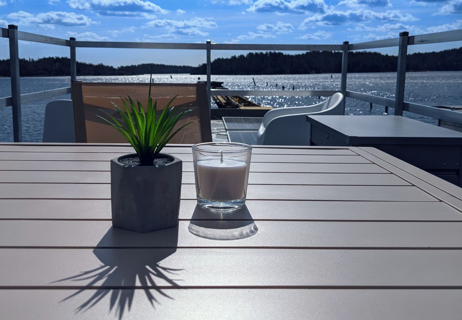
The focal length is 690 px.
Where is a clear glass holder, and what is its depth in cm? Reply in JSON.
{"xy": [221, 174], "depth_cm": 90.7}
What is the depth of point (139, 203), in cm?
84.5
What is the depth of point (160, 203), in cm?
84.8
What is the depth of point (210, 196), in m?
0.916
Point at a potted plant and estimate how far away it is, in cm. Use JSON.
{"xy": [145, 168], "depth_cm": 83.9}
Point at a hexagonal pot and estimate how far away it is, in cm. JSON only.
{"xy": [145, 194], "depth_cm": 84.3}
